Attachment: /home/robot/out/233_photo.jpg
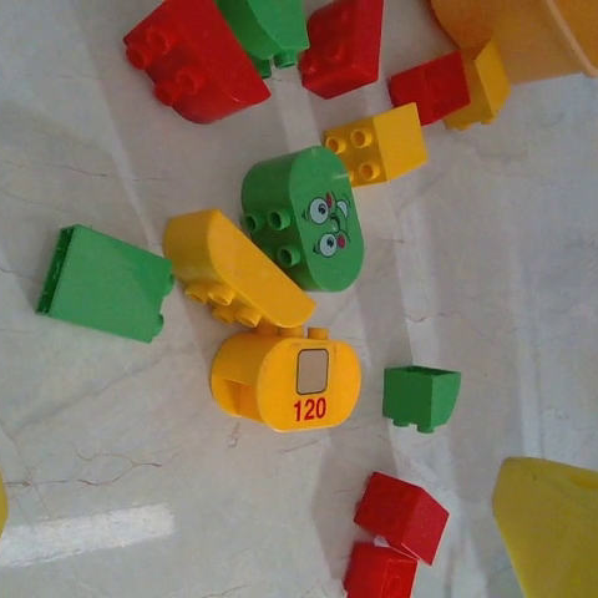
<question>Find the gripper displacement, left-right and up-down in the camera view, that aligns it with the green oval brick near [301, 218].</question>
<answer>23mm right, 15mm up</answer>
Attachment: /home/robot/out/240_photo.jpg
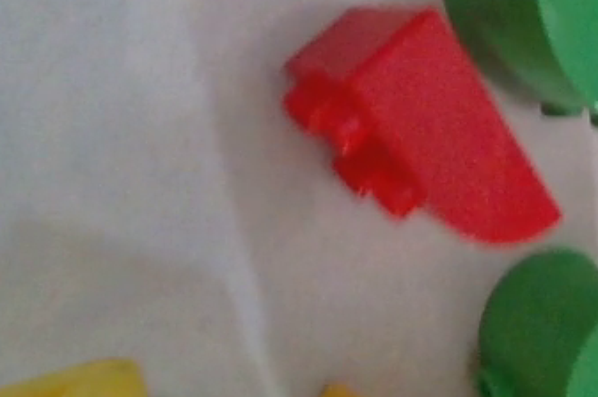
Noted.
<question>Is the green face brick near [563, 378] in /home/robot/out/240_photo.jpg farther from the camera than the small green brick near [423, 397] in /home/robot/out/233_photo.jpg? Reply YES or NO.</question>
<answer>NO</answer>
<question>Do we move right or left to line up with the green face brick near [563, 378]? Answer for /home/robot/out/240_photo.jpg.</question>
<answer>Right</answer>
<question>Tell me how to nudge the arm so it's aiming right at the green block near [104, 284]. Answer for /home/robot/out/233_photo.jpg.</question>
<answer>48mm left, 5mm up</answer>
